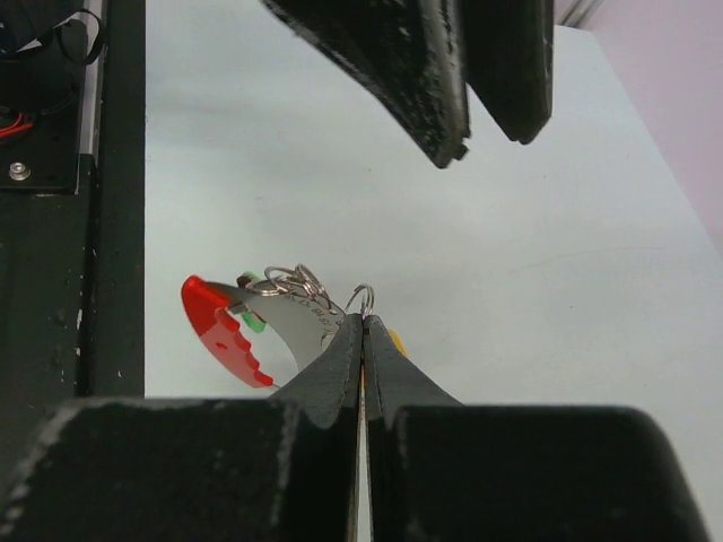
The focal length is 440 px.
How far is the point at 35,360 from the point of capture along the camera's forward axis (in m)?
0.298

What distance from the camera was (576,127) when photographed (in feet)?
2.001

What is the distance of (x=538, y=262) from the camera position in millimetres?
479

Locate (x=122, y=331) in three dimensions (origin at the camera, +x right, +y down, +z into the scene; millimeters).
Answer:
(-182, 43, 328)

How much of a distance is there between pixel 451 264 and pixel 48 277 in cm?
34.3

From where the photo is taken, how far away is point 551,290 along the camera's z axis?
46.8 cm

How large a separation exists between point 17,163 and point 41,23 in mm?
109

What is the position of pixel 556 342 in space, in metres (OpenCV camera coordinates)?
(0.189, 0.069, 0.439)

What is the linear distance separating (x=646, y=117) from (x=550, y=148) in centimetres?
21.8

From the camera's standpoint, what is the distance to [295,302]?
18.0 centimetres

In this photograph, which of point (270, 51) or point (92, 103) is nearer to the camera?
point (92, 103)

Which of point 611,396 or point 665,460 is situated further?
point 611,396

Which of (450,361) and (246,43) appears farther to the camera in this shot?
(246,43)

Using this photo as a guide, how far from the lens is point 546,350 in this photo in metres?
0.432

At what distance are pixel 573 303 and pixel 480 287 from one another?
0.363 feet

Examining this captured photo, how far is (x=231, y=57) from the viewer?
0.482 meters

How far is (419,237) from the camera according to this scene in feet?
1.468
